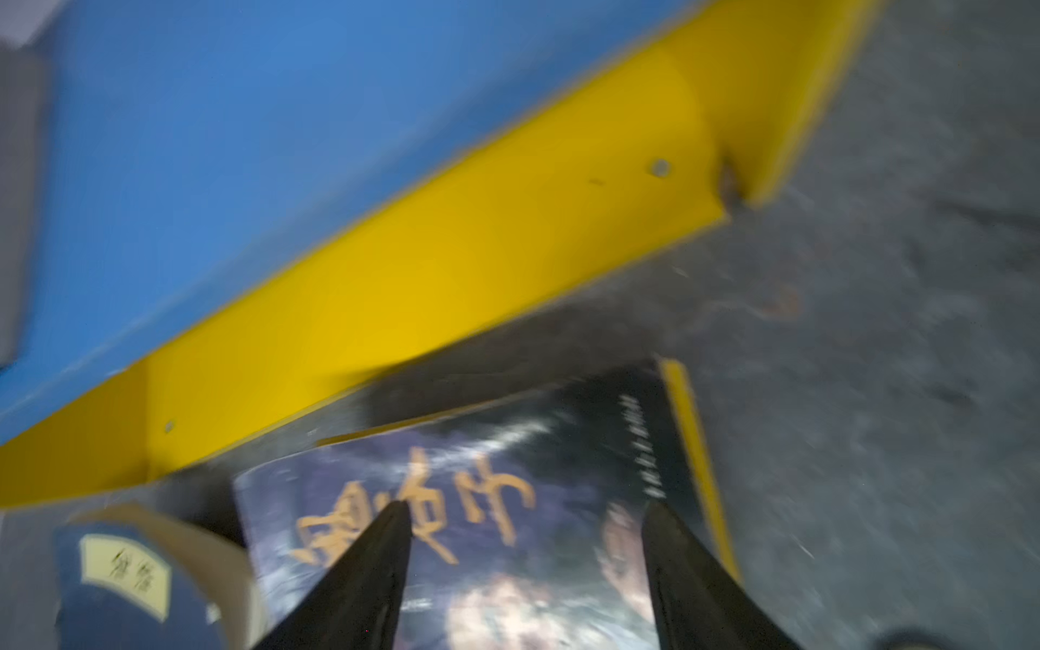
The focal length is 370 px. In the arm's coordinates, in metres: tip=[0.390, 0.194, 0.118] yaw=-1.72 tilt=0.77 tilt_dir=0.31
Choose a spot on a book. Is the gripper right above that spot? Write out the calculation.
Book: pixel (528, 477)
Spot straight below the gripper: (581, 475)
Gap right in the image: about -0.024 m
Gap up in the image: about -0.003 m
Image right, in the arm's axes = (cos(yaw), sin(yaw)) = (cos(-1.72), sin(-1.72)) = (-0.149, -0.989)
Image up, in the arm's axes = (-sin(yaw), cos(yaw)) = (0.989, -0.149)
Move = gap right * image right + gap up * image up = -0.024 * (-0.149, -0.989) + (-0.003) * (0.989, -0.149) = (0.001, 0.024) m
New position = tip + move = (0.390, 0.194) + (0.001, 0.024) = (0.391, 0.218) m
Distance to move = sqrt(0.001^2 + 0.024^2) = 0.024 m
Lined up (within 0.02 m)? 0.024 >= 0.02, so no
